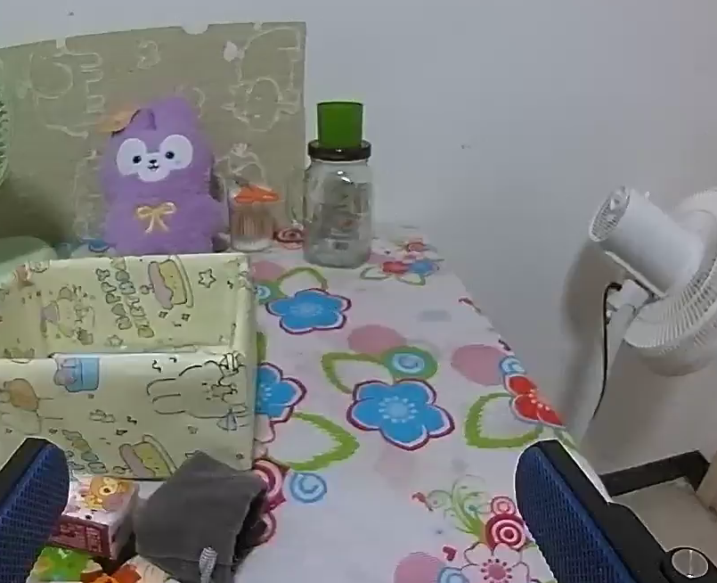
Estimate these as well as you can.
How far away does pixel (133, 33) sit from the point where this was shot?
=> 59.9 cm
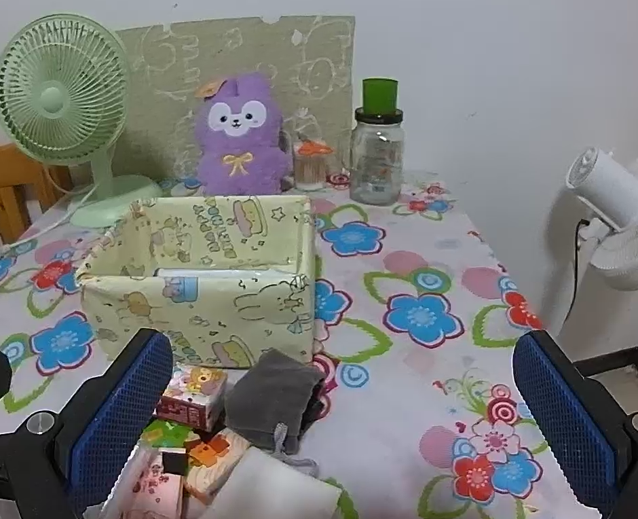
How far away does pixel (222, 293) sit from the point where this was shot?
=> 30.3 cm
